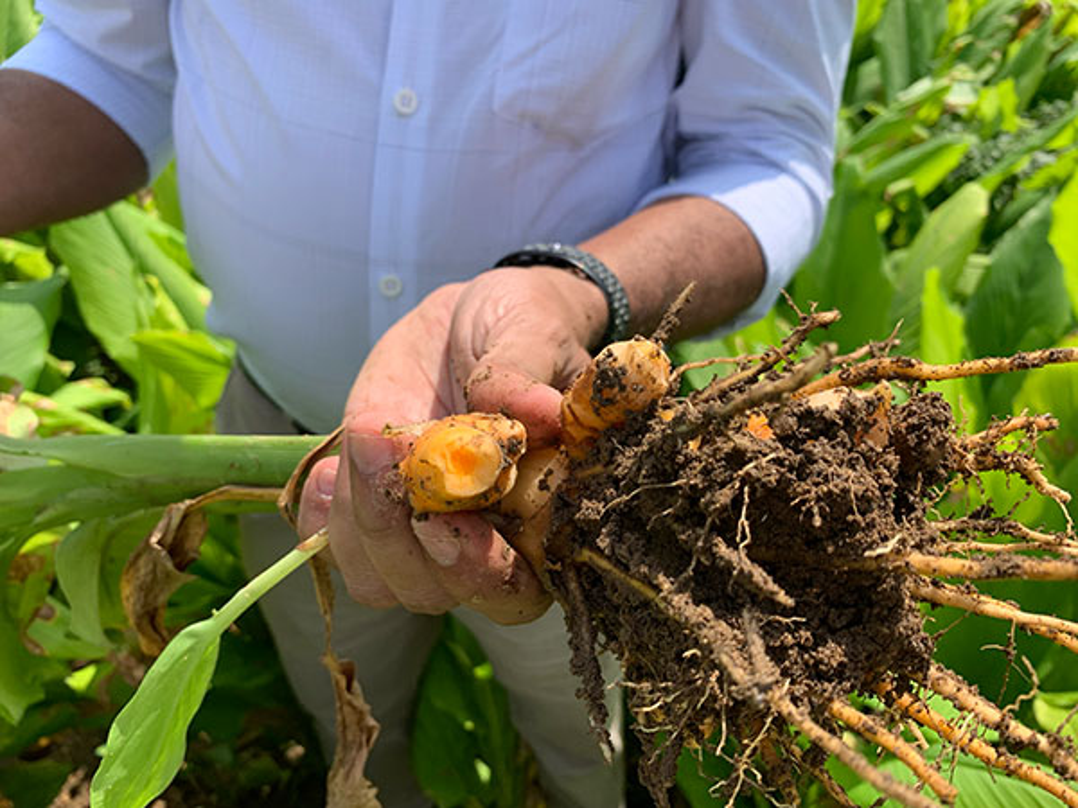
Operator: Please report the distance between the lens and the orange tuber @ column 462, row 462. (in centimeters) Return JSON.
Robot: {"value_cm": 67.0}
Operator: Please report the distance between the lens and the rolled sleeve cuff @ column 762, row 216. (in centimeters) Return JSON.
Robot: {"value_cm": 88.3}
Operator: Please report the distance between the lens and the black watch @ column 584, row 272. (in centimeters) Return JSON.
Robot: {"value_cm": 79.2}
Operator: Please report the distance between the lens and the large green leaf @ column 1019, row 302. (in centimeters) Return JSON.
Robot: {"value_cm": 120.4}
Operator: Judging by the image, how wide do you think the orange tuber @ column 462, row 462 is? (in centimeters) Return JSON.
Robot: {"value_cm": 4.4}
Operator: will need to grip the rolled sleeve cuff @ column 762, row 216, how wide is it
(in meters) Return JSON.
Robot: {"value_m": 0.100}
